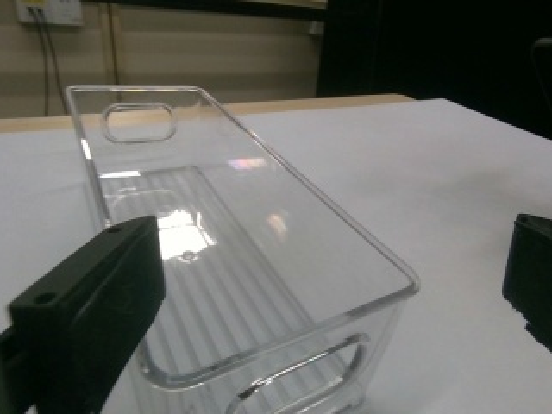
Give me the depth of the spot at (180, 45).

About 152.0 centimeters

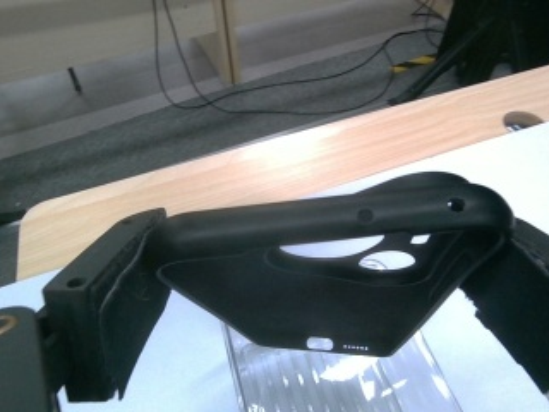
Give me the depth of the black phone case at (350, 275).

About 9.4 centimeters

